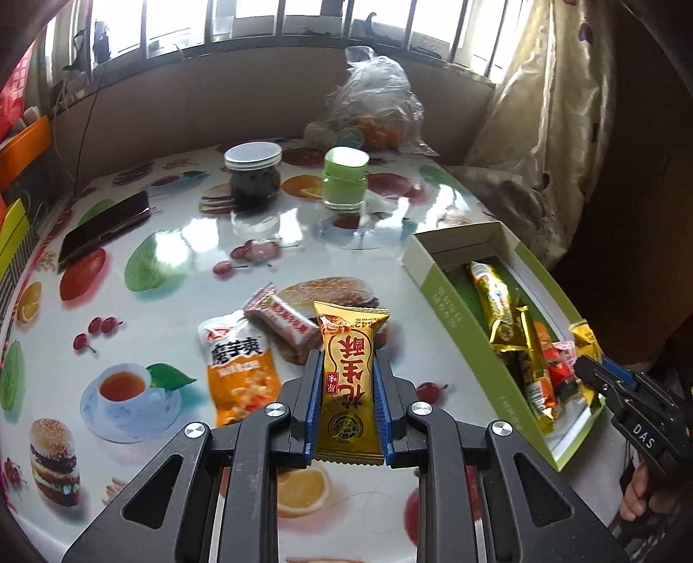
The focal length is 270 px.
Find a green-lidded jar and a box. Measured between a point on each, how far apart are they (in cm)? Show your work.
Green-lidded jar: at (345, 180), depth ≈ 28.0 cm
Box: at (450, 302), depth ≈ 20.7 cm
Gap in the image plane ≈ 15.9 cm
Depth gap = 28.0 − 20.7 = 7.3 cm
Straight-line distance = √(gap in the image plane² + depth gap²) = √(15.9² + 7.3²) = 17.5 cm
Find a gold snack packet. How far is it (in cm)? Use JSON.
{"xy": [348, 372], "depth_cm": 10.5}
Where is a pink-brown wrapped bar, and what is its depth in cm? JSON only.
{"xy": [283, 322], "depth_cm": 18.7}
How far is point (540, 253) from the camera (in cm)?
53.1
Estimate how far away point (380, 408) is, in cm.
8.3
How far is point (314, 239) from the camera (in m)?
0.273
